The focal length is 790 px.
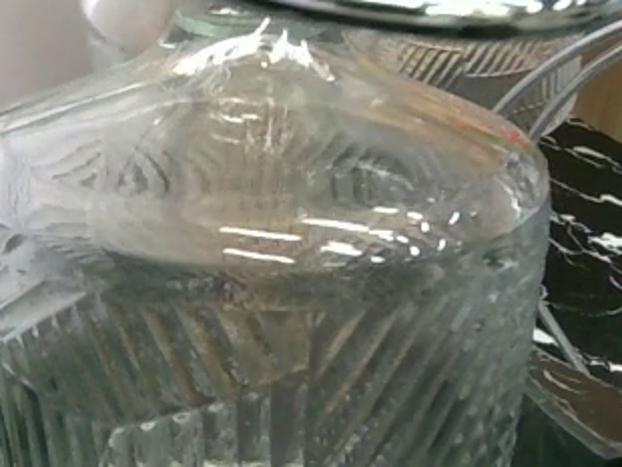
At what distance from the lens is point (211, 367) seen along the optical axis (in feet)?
0.216

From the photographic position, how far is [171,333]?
0.065 metres

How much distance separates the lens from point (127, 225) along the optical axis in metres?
0.066

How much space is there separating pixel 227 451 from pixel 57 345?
0.018 meters

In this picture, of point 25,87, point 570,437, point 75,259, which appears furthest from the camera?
point 25,87

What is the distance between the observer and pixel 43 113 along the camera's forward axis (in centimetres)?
8.1

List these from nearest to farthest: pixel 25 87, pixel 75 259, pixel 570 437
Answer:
pixel 75 259 → pixel 570 437 → pixel 25 87

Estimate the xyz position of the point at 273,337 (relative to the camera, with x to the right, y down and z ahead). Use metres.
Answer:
(-0.003, 0.009, 0.065)

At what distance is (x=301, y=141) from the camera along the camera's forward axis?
71mm

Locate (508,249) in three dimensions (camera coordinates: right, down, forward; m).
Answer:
(0.018, 0.001, 0.074)

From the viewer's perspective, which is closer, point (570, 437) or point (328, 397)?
point (328, 397)

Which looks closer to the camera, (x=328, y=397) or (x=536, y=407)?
(x=328, y=397)

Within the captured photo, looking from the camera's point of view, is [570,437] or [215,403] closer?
[215,403]

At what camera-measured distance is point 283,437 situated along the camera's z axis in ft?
0.225

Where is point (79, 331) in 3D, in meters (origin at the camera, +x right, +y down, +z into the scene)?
(-0.021, 0.009, 0.068)

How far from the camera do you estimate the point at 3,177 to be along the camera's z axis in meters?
0.076

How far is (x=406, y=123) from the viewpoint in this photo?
0.249 ft

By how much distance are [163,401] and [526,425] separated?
0.056 meters

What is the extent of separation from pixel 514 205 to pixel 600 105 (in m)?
0.691

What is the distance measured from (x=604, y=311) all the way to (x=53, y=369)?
508 millimetres

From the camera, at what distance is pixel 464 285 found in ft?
0.233
